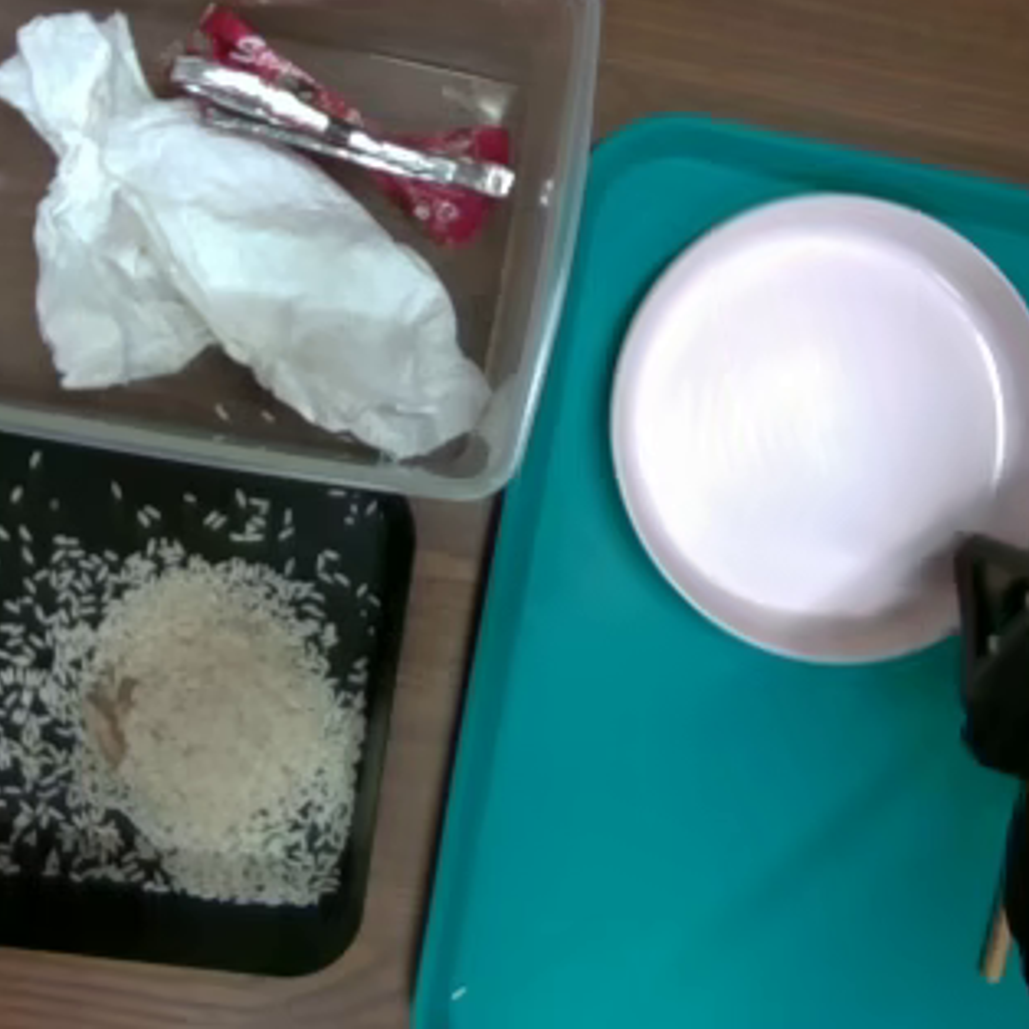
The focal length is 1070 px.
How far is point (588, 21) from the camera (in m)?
0.343
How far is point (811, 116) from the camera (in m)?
0.455
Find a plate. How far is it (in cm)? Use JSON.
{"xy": [834, 394], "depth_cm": 44.5}
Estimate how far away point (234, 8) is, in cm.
41.4
